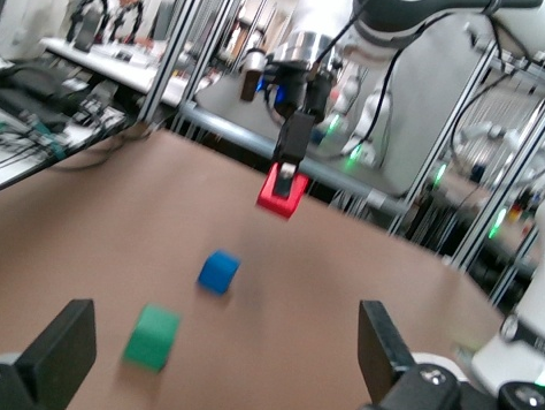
[INFO] the green cube width across: 4.8 cm.
[INFO] the blue block at 221,267 span across: 4.9 cm.
[INFO] the green cube depth: 51.9 cm.
[INFO] the blue block at 221,267 depth from viewpoint: 73.0 cm.
